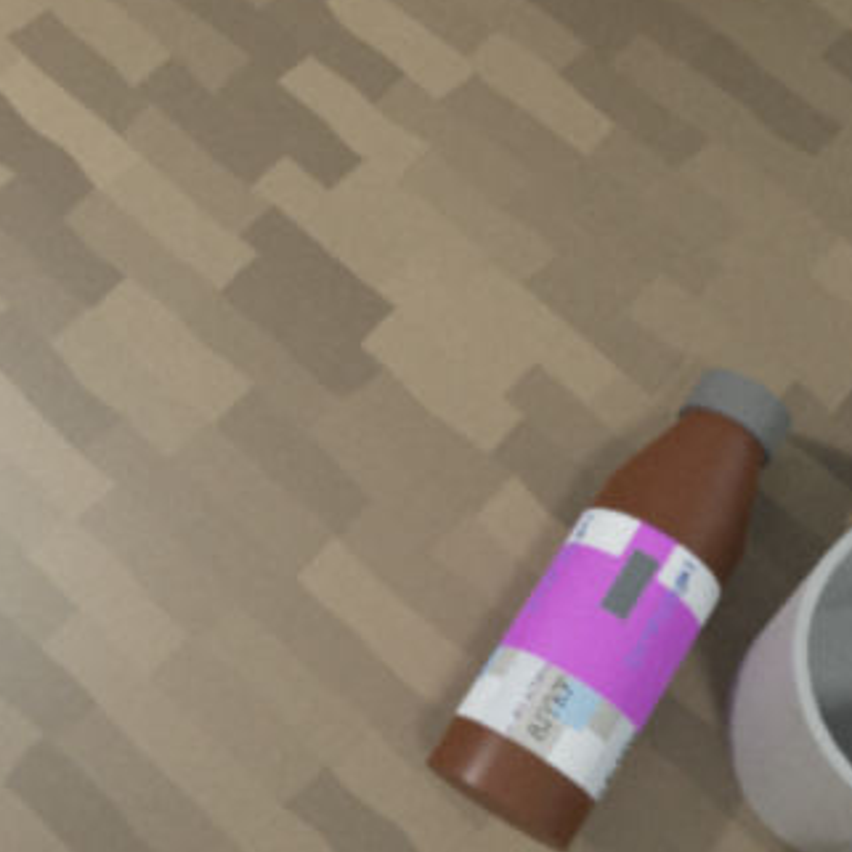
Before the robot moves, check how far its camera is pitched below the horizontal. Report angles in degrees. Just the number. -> 67
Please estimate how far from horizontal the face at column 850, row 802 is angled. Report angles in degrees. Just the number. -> 89
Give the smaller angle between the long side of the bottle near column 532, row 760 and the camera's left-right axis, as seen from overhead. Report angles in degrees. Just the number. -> 57
